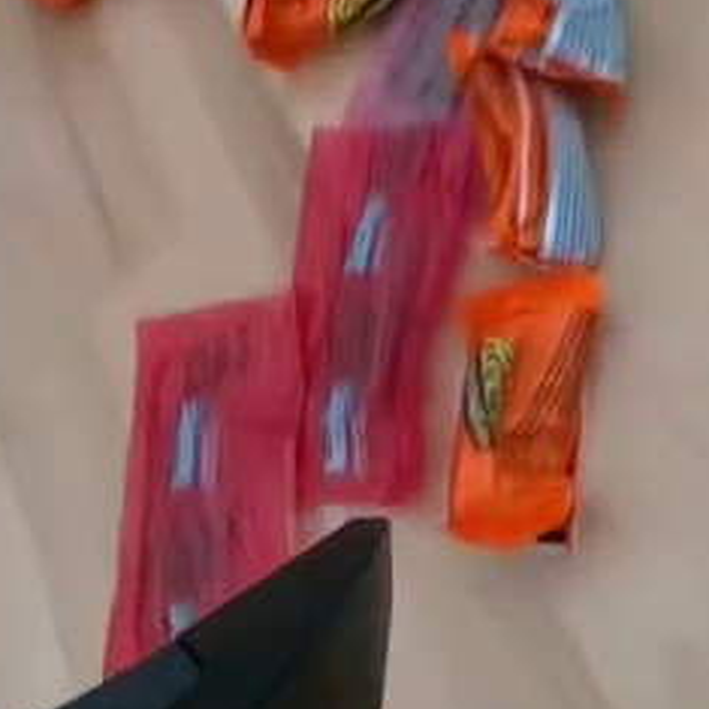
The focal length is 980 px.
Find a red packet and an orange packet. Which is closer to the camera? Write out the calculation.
Red packet: at (218, 369), depth ≈ 28.8 cm
Orange packet: at (532, 315), depth ≈ 24.5 cm
Compare the depths: 24.5 < 28.8
Closer to the camera: orange packet
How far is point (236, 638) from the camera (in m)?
0.07
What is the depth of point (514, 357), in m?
0.24
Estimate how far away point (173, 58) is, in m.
0.34
